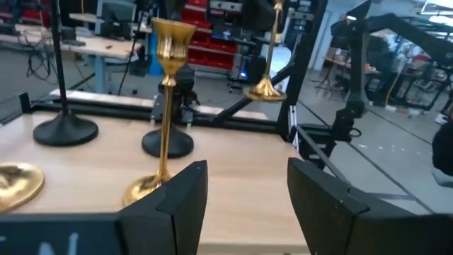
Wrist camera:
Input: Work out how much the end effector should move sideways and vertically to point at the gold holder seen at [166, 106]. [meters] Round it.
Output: Left: 0.06 meters, up: 0.01 meters
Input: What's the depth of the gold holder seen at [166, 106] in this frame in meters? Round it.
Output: 0.20 meters
